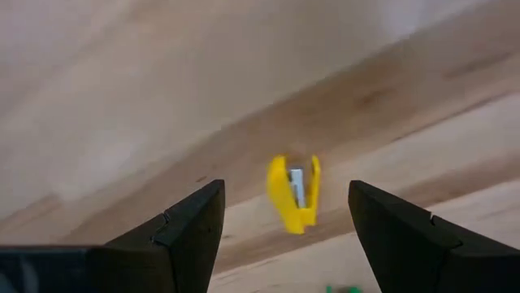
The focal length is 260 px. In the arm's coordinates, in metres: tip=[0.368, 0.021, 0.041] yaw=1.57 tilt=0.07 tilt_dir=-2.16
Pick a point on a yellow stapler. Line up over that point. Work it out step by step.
Yellow stapler: pixel (294, 194)
Going straight down, the gripper lands at: (284, 169)
Offset right in the image: about 0.005 m
Offset up in the image: about -0.014 m
Image right, in the arm's axes = (cos(yaw), sin(yaw)) = (cos(1.57), sin(1.57)) = (0.001, 1.000)
Image up, in the arm's axes = (-sin(yaw), cos(yaw)) = (-1.000, 0.001)
Move = offset right * image right + offset up * image up = 0.005 * (0.001, 1.000) + (-0.014) * (-1.000, 0.001) = (0.014, 0.005) m
New position = tip + move = (0.368, 0.021) + (0.014, 0.005) = (0.382, 0.026) m
Length of the move = sqrt(0.014^2 + 0.005^2) = 0.015 m
Lined up already (within 0.02 m)? 0.015 < 0.02, so yes
